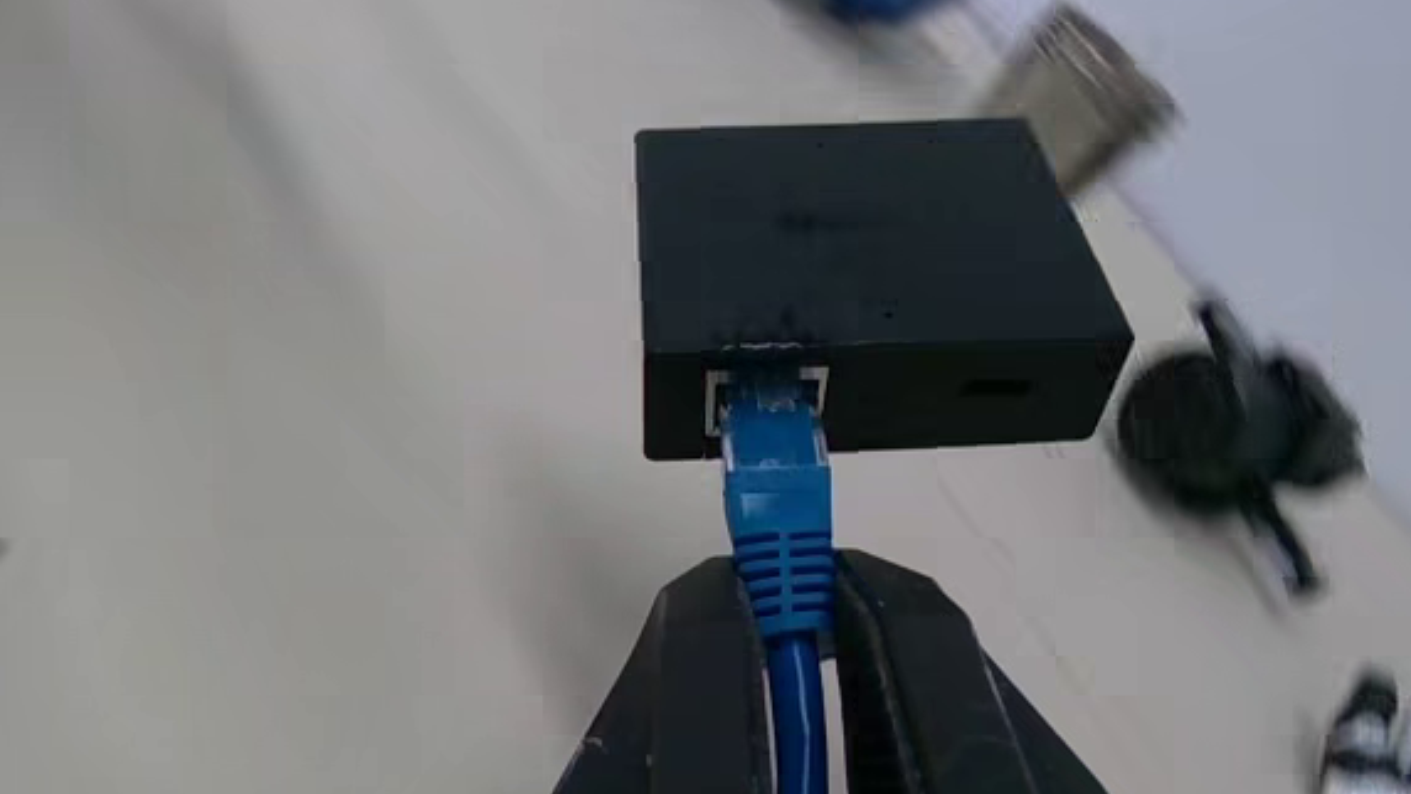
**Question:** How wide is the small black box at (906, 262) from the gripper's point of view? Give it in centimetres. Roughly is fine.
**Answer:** ~5 cm

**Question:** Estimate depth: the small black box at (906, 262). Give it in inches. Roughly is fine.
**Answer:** ~5 in

